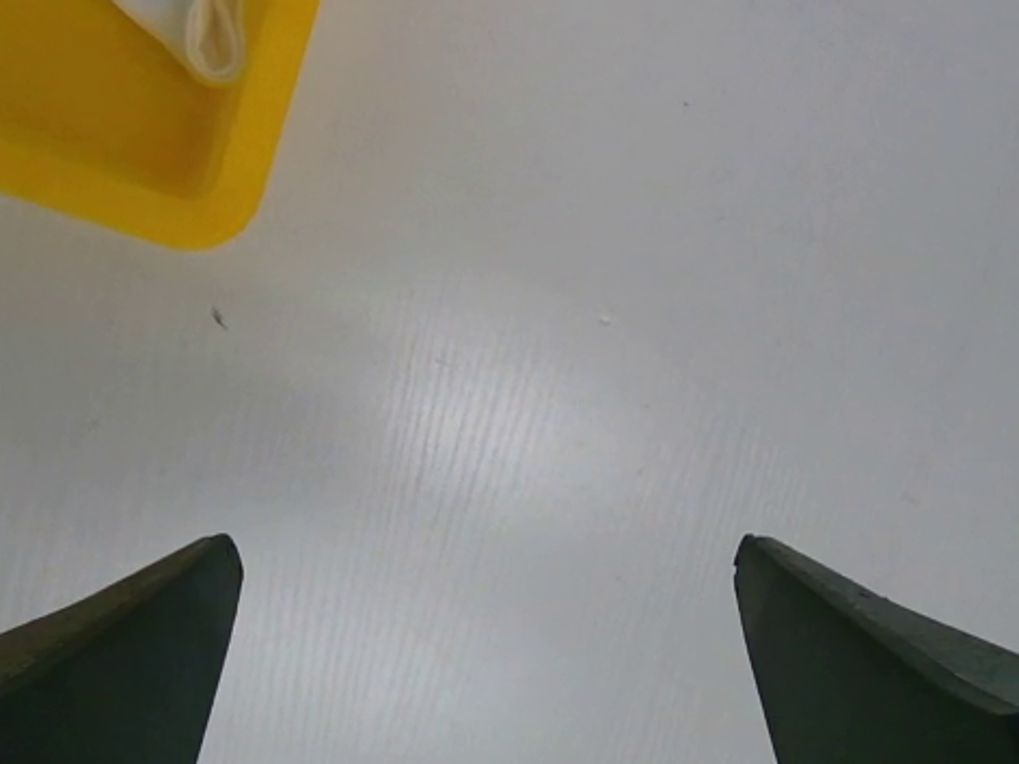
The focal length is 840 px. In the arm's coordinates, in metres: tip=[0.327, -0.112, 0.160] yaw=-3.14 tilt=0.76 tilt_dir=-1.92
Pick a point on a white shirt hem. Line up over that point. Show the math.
White shirt hem: pixel (204, 5)
Where the gripper would land: (342, 446)
Offset right in the picture ≈ -0.040 m
Offset up in the picture ≈ 0.124 m
Picture right, in the arm's axes = (cos(yaw), sin(yaw)) = (cos(-3.14), sin(-3.14)) = (-1.000, -0.002)
Picture up, in the arm's axes = (-sin(yaw), cos(yaw)) = (0.002, -1.000)
Move = offset right × picture right + offset up × picture up = -0.040 × (-1.000, -0.002) + 0.124 × (0.002, -1.000) = (0.040, -0.124) m
Goal = tip + move = (0.327, -0.112) + (0.040, -0.124) = (0.367, -0.236) m
Distance to move = √(0.040² + (-0.124)²) = 0.130 m
Lined up already (within 0.02 m)? 0.130 ≥ 0.02, so no
